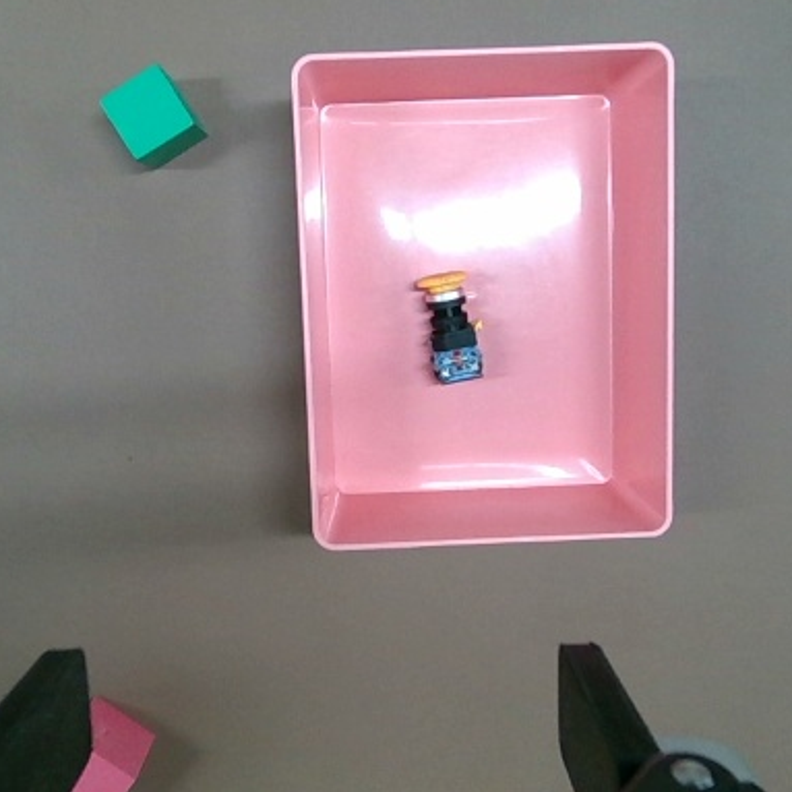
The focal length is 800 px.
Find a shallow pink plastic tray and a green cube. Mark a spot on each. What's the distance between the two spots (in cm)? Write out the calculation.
Shallow pink plastic tray: at (511, 168), depth: about 60.1 cm
Green cube: at (149, 114), depth: about 54.8 cm
Difference across the image: about 25.8 cm
Depth difference = 60.1 - 54.8 = 5.3 cm
Distance = sqrt(difference across the image^2 + depth difference^2) = sqrt(25.8^2 + 5.3^2) = 26.3 cm
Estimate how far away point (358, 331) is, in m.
0.617
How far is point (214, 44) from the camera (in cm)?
58.9
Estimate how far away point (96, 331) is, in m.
0.614
